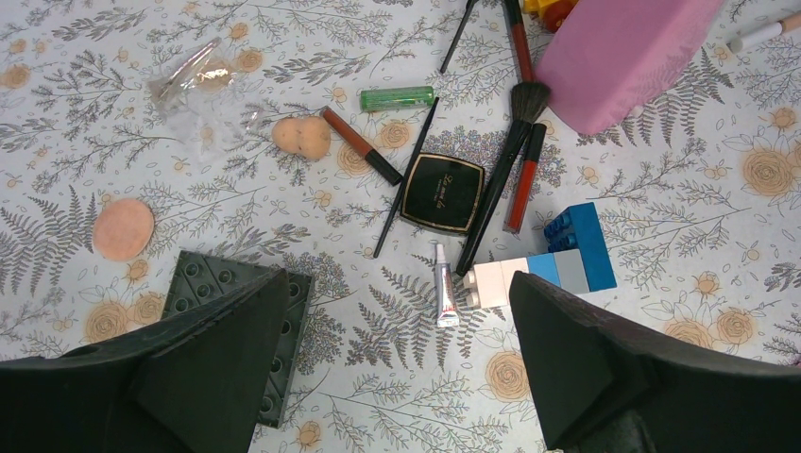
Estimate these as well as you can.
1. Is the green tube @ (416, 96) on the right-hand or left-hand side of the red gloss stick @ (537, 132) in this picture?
left
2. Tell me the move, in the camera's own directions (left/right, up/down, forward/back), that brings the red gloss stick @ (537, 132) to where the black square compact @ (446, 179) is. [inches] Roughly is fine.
3 inches left, then 2 inches down, then 0 inches back
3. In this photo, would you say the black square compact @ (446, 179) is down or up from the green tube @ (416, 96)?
down
